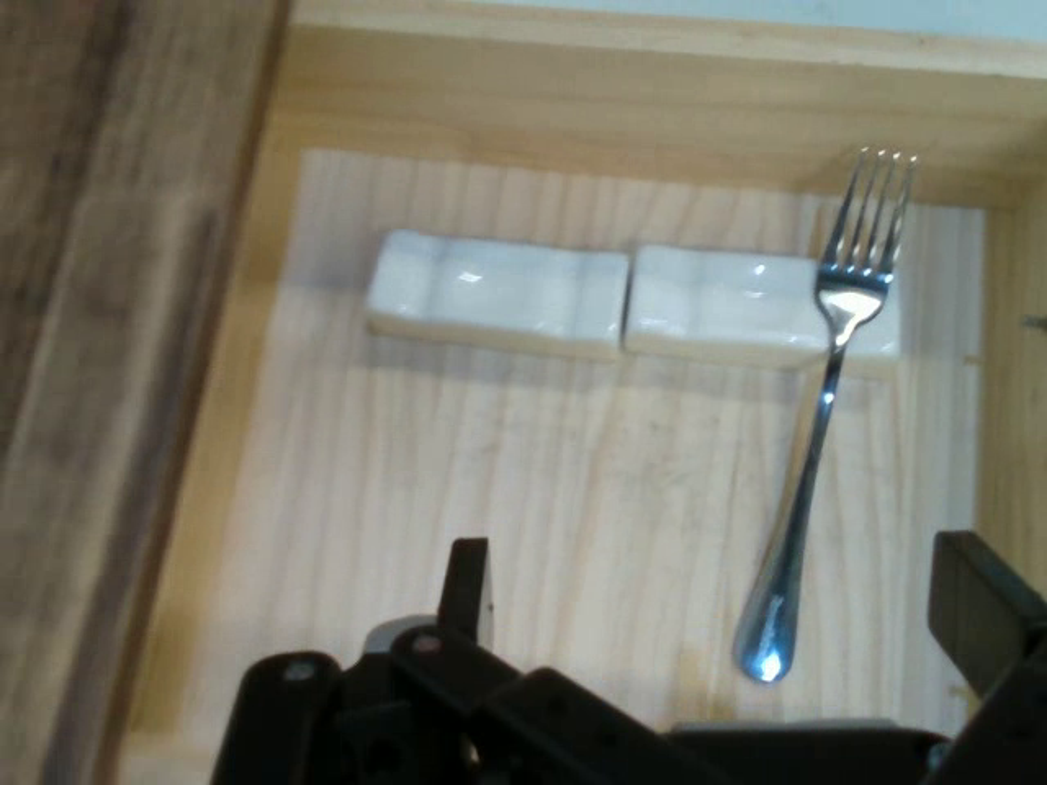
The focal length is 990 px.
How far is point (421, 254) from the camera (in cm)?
41.2
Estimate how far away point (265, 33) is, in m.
0.339
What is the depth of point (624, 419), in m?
0.402
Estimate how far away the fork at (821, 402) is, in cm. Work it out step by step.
Real size: about 20.7 cm
Edge pixels: (750, 676), (886, 153)
Size in the image = sqrt((886 - 750)^2 + (676 - 153)^2) = 540 px
Depth = focal length * real size / size in the image = 990 * 20.7 / 540 = 38.0 cm
